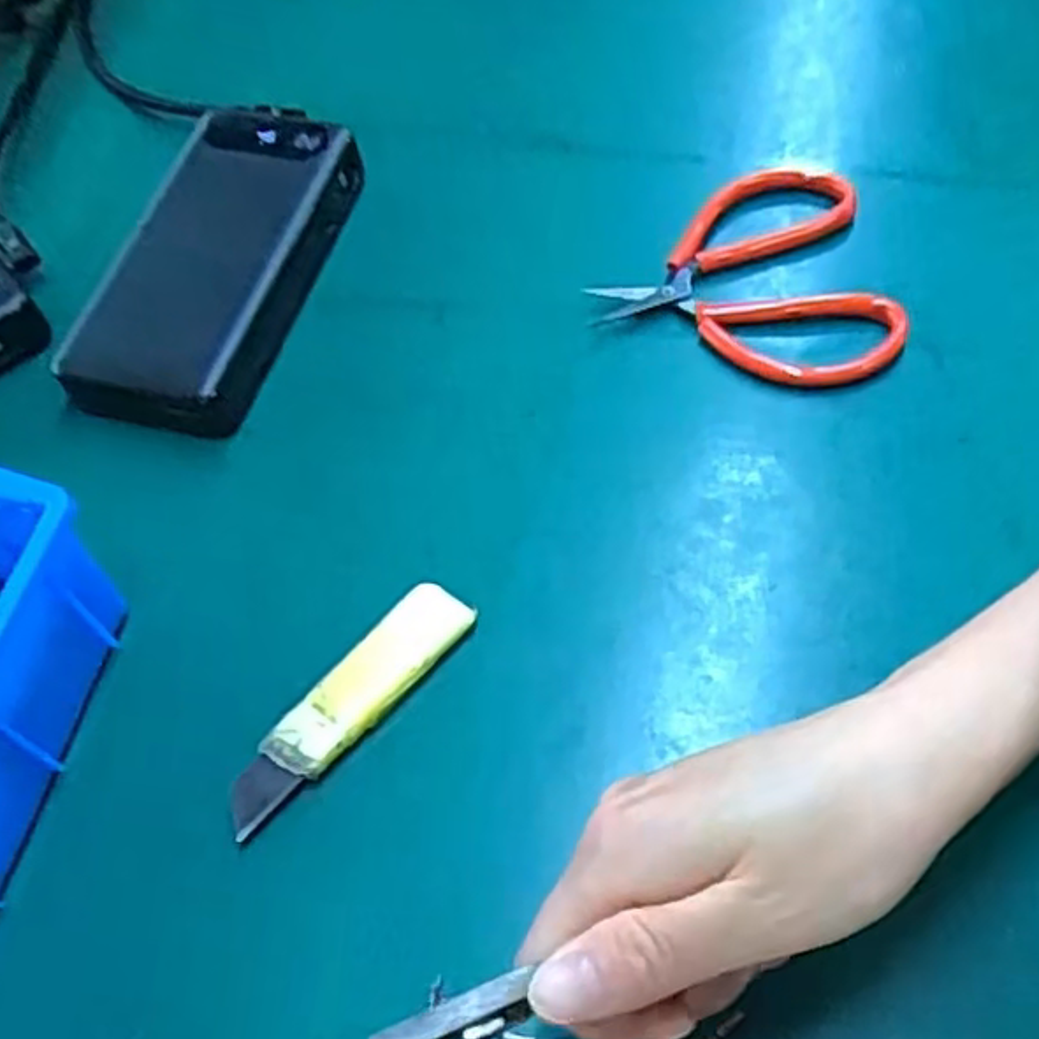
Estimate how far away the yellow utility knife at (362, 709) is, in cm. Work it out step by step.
Opposite edges: (231, 825), (460, 599)
True span across the view ≈ 10.9 cm
Apparent span = √((460 - 231)² + (825 - 599)²) = 322 px
Focal length ≈ 1070 px
Distance from the camera = focal length × true span / apparent span = 1070 × 10.9 / 322 = 36.2 cm
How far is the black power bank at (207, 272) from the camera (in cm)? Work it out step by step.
Opposite edges: (299, 111), (134, 425)
True span across the view ≈ 14.6 cm
Apparent span = √((299 - 134)² + (425 - 111)²) = 355 px
Distance from the camera = focal length × true span / apparent span = 1070 × 14.6 / 355 = 44.0 cm
